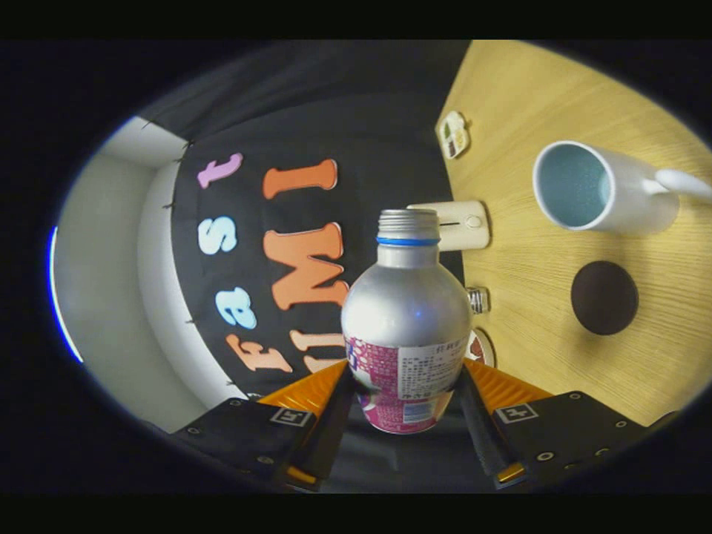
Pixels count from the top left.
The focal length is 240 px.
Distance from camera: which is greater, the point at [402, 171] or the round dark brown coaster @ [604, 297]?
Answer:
The point at [402, 171].
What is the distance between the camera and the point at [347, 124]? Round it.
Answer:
70 cm.
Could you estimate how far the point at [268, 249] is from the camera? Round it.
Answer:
85 cm.
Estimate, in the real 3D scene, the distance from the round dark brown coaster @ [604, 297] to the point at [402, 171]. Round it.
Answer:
72 cm.
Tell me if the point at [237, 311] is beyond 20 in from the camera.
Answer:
Yes.
